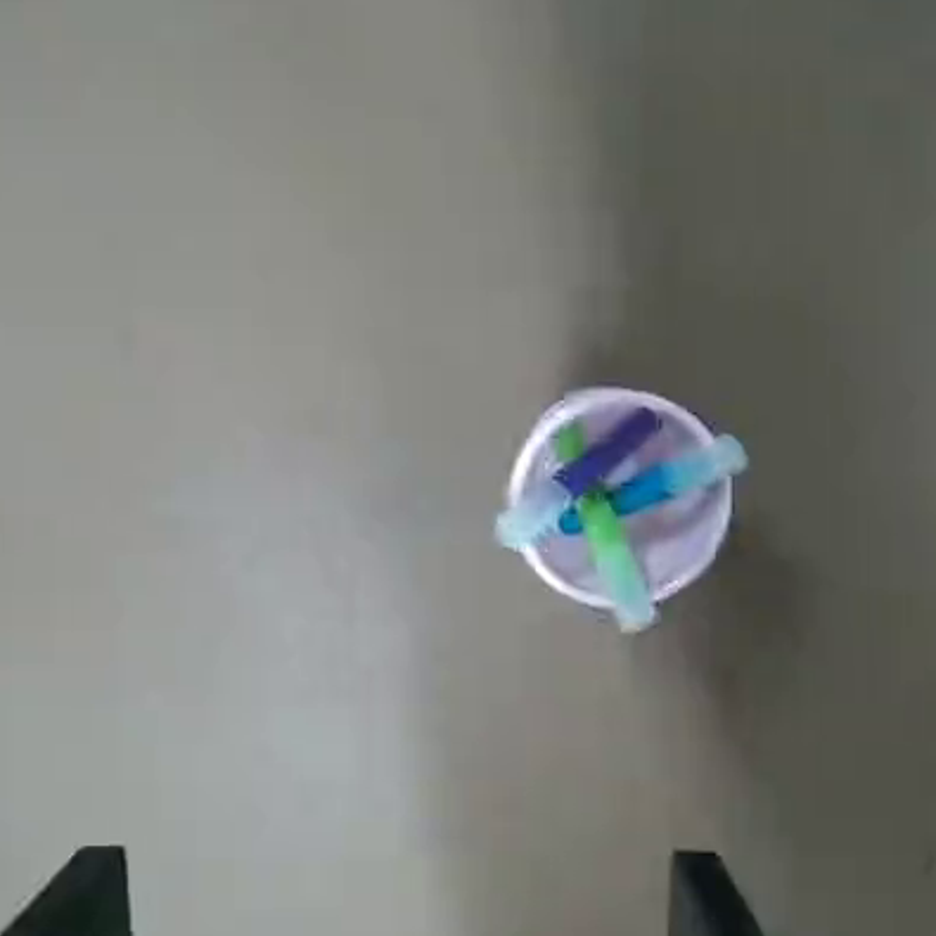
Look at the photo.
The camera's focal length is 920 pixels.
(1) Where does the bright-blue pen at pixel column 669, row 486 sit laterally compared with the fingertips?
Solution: right by 9.3 cm
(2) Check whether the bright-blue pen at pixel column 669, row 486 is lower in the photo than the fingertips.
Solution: no
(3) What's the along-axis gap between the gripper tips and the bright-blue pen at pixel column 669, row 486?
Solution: 23.3 cm
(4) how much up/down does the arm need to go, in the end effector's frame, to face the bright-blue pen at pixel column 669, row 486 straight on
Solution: up by 5.4 cm
